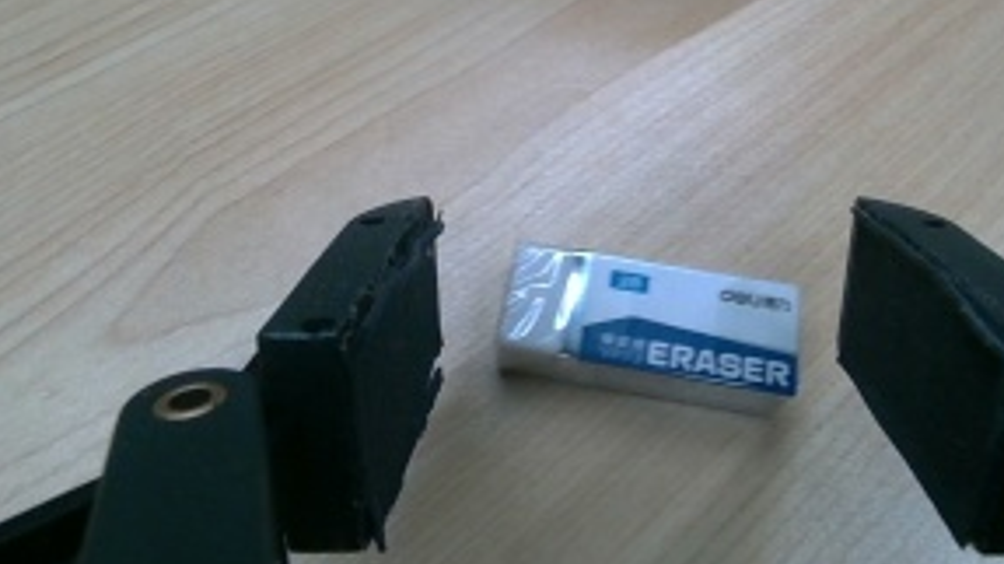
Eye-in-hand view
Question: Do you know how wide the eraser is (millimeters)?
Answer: 20 mm.

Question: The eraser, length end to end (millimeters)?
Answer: 43 mm.

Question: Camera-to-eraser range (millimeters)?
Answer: 111 mm.

